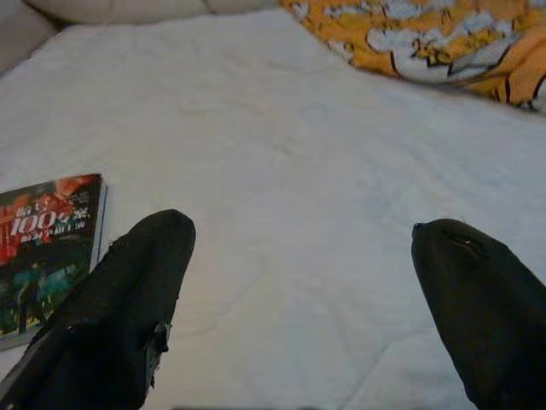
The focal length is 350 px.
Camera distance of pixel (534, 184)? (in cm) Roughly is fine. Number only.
43
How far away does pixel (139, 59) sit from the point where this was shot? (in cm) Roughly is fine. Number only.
83
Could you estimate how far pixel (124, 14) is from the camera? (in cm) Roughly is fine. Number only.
103
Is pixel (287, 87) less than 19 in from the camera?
No
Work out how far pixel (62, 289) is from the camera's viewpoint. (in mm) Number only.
319
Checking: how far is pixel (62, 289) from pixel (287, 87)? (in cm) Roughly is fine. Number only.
51
